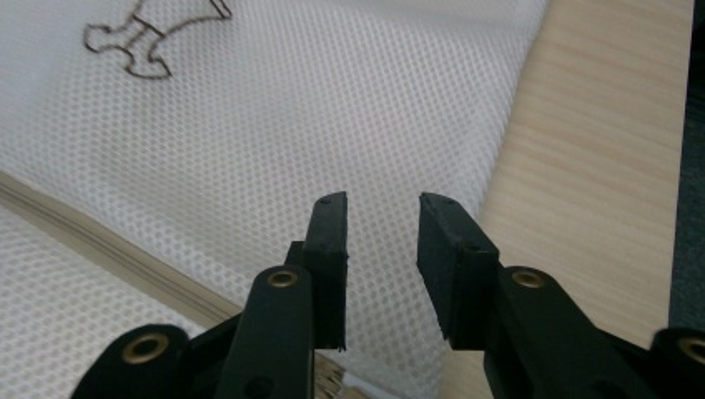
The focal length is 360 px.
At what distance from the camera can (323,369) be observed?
12.5 cm

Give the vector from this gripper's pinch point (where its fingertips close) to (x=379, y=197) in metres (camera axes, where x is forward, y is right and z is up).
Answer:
(0.058, 0.005, 0.010)

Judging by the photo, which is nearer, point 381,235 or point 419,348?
point 419,348

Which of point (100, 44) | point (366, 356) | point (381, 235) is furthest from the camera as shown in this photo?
point (100, 44)

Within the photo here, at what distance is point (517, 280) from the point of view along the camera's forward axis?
2.86 inches

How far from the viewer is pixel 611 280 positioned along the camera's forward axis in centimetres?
16.1

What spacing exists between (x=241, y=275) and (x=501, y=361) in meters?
0.111

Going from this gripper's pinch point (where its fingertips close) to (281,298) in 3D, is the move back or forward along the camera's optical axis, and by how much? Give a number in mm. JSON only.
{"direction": "back", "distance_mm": 47}

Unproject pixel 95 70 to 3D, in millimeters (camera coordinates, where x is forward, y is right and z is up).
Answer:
(185, -132, 67)

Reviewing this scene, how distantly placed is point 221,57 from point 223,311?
14.0 centimetres

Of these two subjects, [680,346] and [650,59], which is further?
[650,59]

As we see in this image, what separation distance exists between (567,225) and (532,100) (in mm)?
75

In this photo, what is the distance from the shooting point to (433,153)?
0.590ft

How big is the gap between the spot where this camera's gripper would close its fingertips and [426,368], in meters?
0.058

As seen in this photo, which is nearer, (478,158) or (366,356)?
(366,356)

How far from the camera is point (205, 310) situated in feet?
0.476

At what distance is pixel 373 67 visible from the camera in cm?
20.2

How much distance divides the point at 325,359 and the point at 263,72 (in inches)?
5.96

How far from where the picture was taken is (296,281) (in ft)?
0.232

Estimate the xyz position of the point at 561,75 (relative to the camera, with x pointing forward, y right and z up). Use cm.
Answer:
(21.2, 12.4, 7.4)

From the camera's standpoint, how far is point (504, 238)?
16.8cm

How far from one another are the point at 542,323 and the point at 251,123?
16.1cm

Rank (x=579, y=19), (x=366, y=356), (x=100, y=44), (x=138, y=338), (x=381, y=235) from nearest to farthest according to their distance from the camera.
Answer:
(x=138, y=338)
(x=366, y=356)
(x=381, y=235)
(x=100, y=44)
(x=579, y=19)

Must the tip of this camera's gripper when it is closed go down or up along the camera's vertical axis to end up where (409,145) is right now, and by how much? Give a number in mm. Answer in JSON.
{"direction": "up", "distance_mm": 36}

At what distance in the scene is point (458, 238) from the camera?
0.079 metres

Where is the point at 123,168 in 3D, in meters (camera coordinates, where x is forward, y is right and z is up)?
(0.170, -0.108, 0.015)

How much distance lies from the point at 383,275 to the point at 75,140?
0.156m
